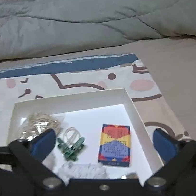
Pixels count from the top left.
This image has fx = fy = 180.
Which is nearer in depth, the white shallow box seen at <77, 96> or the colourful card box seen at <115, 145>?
The colourful card box.
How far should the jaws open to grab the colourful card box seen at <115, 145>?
0.062 meters.
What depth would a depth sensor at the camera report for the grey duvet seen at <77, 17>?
0.670 meters.
